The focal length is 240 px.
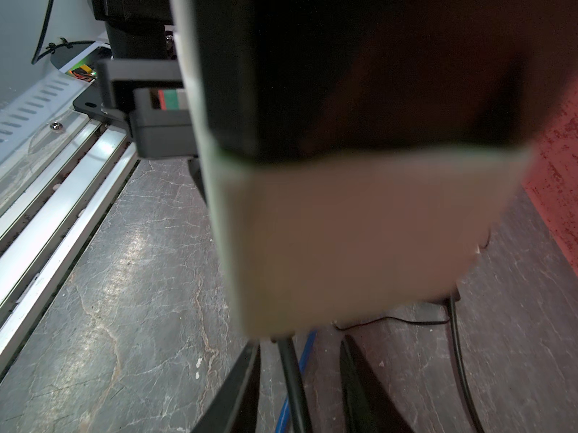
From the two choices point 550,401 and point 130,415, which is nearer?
point 130,415

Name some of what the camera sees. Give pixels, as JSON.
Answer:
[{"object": "cable", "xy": [294, 378]}]

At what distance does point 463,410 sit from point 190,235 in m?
0.316

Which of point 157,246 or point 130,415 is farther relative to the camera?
point 157,246

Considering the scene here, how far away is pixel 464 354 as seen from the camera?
0.272 meters

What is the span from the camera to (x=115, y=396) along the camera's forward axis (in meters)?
0.177

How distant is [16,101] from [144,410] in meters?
0.322

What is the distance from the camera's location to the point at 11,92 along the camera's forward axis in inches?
10.64

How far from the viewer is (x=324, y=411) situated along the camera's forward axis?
0.677 feet

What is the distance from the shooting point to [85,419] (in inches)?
6.57

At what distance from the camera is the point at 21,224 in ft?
0.712

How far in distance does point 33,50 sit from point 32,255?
0.267 meters

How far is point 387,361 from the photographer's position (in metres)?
0.243

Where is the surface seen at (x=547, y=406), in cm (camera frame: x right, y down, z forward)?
(29.1, 20.0, 26.9)

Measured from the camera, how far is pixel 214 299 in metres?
0.227

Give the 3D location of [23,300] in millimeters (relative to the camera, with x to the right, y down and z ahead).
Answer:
(-197, 58, 189)

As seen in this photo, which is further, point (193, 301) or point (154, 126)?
point (193, 301)

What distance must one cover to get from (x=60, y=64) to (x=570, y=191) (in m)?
0.885
